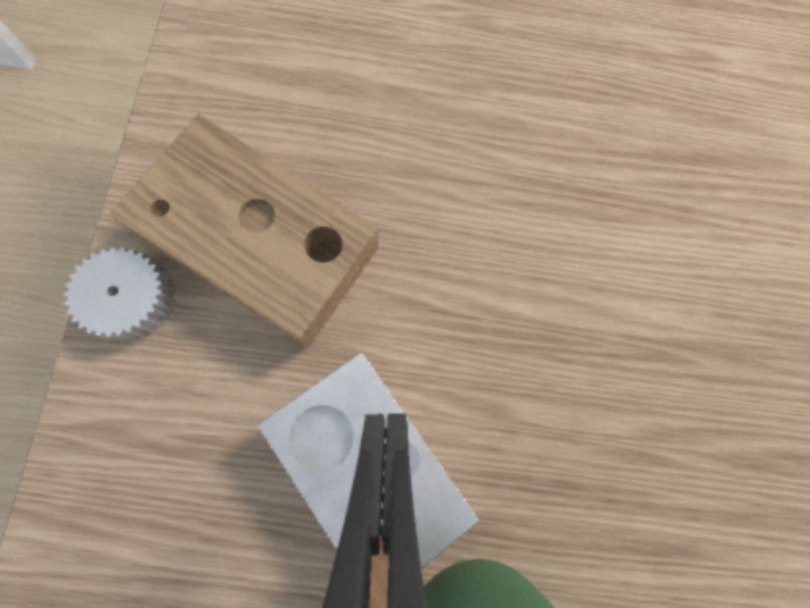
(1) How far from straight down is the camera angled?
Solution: 14 degrees
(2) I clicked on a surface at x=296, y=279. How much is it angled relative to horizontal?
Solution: 0 degrees
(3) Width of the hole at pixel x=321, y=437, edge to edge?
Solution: 1.3 inches
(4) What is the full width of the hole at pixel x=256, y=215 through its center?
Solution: 0.8 inches
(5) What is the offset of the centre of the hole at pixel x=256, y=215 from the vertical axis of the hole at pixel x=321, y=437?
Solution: 5.0 inches
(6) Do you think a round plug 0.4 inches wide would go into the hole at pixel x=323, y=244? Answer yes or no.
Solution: yes
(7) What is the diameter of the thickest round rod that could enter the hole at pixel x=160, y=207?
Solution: 0.4 inches
